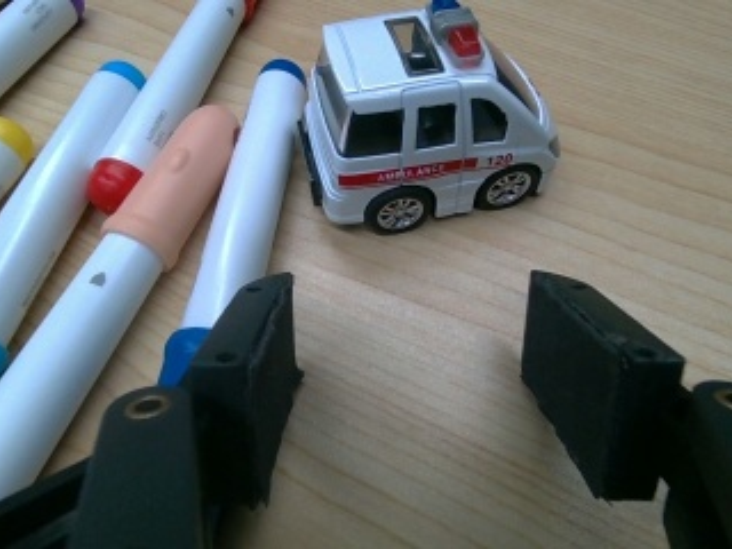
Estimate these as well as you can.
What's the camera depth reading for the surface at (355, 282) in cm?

12 cm.

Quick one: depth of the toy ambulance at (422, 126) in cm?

11 cm.

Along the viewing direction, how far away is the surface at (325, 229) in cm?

13 cm.

